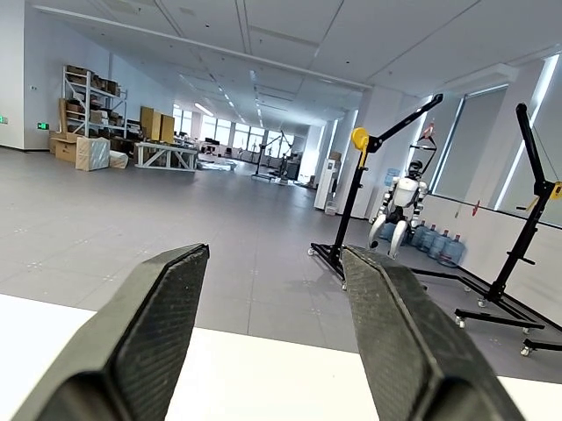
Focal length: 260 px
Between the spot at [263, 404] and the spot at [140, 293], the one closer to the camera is the spot at [140, 293].
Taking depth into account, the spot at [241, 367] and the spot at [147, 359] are 38.3 cm apart.
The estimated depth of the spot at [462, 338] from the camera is 5.6 cm.
